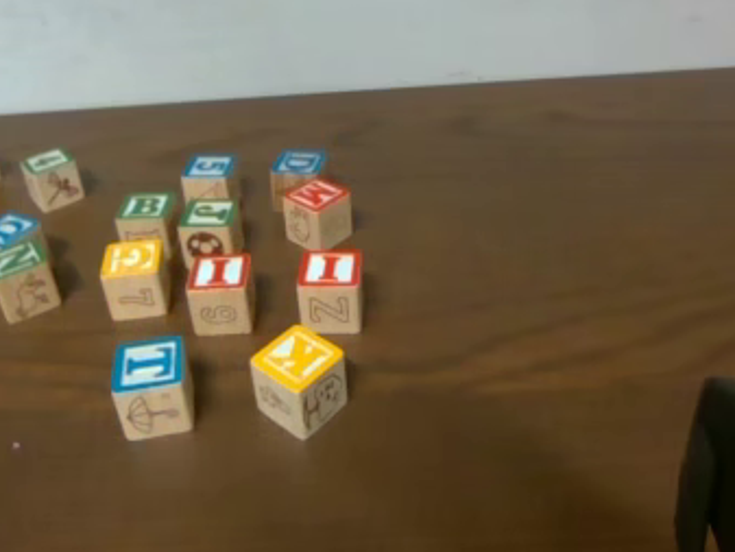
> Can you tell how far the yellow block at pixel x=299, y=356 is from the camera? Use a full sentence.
The distance from the camera to the yellow block at pixel x=299, y=356 comes out to 12.0 inches.
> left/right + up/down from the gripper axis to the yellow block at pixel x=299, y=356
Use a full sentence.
The alignment correction needed for the yellow block at pixel x=299, y=356 in the tool frame is 0.3 inches left and 4.6 inches down.
